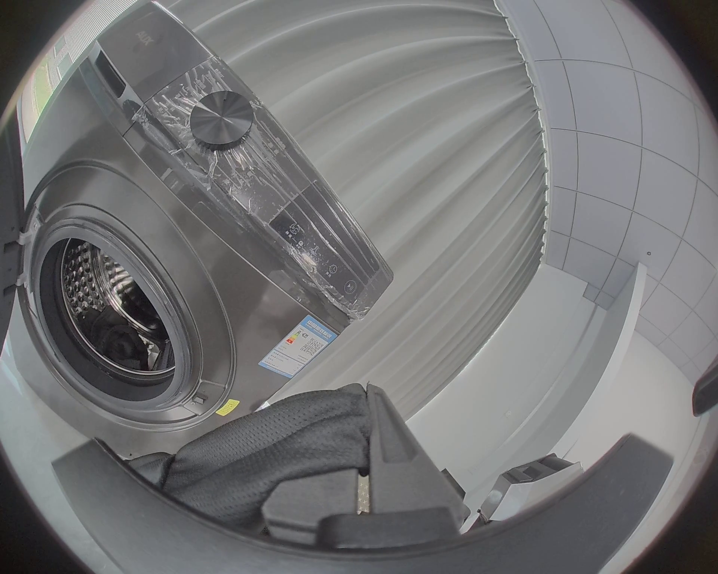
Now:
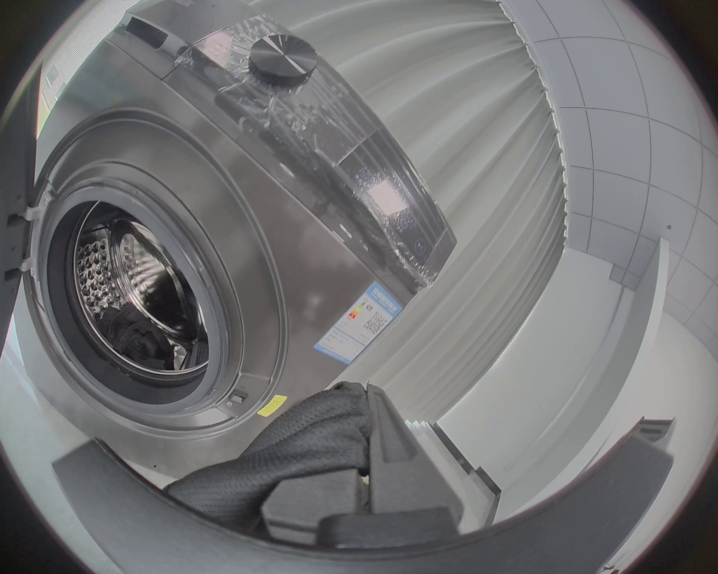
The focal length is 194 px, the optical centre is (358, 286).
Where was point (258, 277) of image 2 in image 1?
[210, 309]
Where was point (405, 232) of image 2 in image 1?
[334, 276]
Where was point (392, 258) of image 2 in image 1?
[323, 297]
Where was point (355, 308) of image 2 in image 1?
[292, 335]
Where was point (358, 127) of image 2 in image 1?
[291, 184]
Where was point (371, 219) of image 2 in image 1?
[300, 268]
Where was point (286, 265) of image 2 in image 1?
[231, 302]
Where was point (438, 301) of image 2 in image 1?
[403, 311]
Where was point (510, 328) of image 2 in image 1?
[479, 337]
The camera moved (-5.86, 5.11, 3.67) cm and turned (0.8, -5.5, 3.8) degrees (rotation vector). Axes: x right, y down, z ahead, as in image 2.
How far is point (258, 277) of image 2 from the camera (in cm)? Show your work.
Same point in image 1: (210, 309)
Lens distortion: too large to triangulate
Depth by eye: about 17.8 cm
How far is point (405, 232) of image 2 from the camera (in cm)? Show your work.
Same point in image 1: (334, 276)
Lens distortion: small
Without the rotation = (334, 276) rotated by (-0.8, 5.5, -3.8) degrees = (352, 280)
Shift in x = 352 - 405 = -53 px
Pixels from centre = 352 - 358 = -6 px
Depth = (focal length * move right - pixels from centre * move ahead) / shift = (194 * (-5.86) - (-6) * 3.67) / (-53) = (-1136.84 - (-22.02)) / (-53) = -1114.82 / (-53) = 21.0 cm
